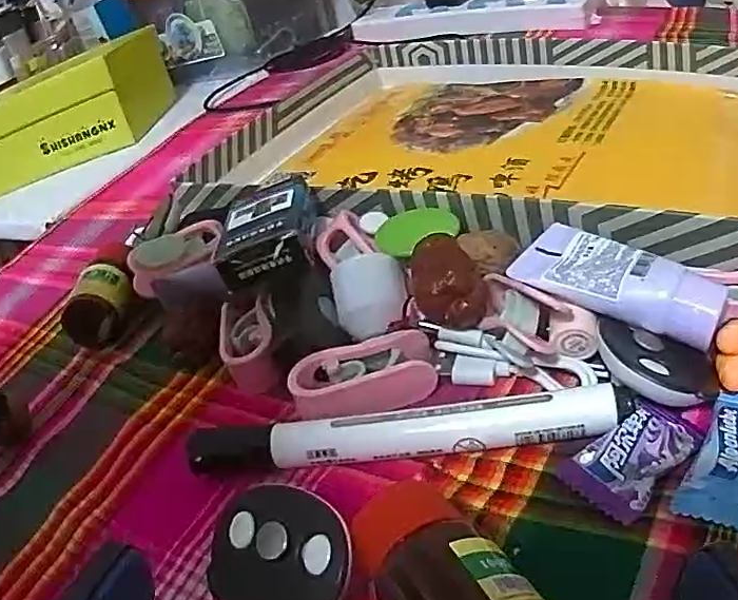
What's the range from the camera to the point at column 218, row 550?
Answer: 170 mm
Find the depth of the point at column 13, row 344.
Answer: 338 mm
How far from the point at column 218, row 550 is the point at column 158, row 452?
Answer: 69 mm
